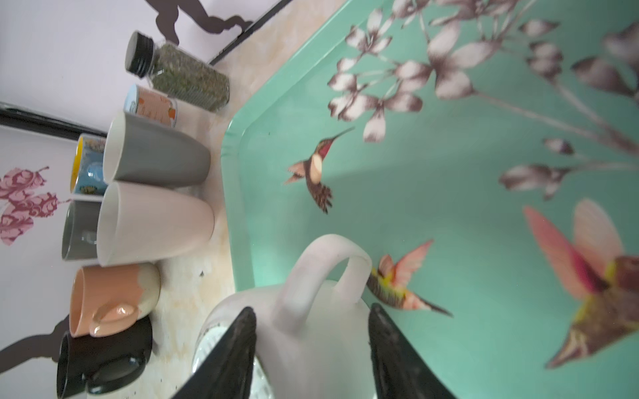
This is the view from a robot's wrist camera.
Suppose the image is rotated 180 degrees. Which of the spice jar at (180, 72) or the handle at (324, 269) would end up nearer the top edge?
Answer: the handle
Starting above the handle at (324, 269), does the gripper need to move right in the image to reach the spice jar at (180, 72)?
Answer: no
Would it be wrong to deny that the handle at (324, 269) is to the right of the spice jar at (180, 72), from the camera's perspective?
Answer: yes
If two balls were rolled at equal speed straight from the camera, one to the handle at (324, 269) and one to the spice jar at (180, 72), which object would be hit first, the spice jar at (180, 72) or the handle at (324, 269)?
Answer: the handle
If the camera moved only as far as the handle at (324, 269) is away, would it still fall short of the spice jar at (180, 72)?
Answer: yes
